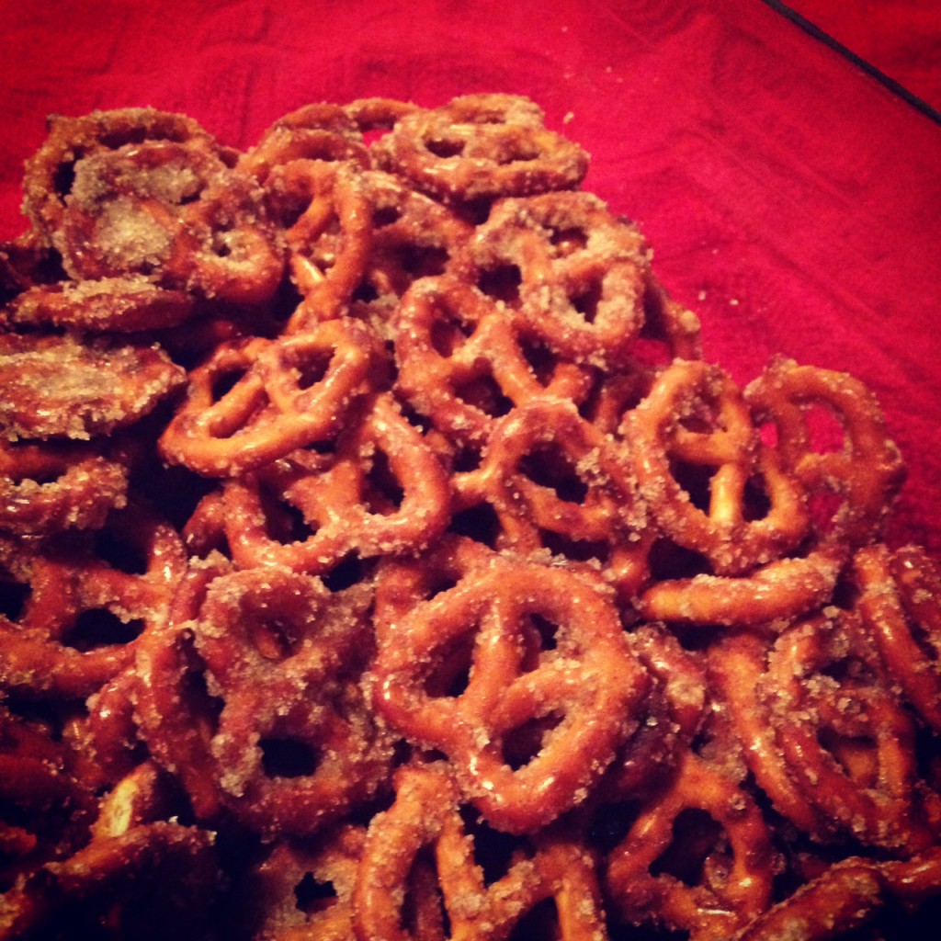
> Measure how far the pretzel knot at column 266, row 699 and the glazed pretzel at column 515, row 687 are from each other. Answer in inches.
1.6 in
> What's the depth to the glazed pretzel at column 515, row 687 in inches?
7.9 in
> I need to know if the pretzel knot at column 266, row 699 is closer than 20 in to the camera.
yes
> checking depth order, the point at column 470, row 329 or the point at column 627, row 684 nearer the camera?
the point at column 627, row 684
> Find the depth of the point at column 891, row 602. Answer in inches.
8.6 in
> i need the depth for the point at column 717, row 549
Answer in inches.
8.7 in
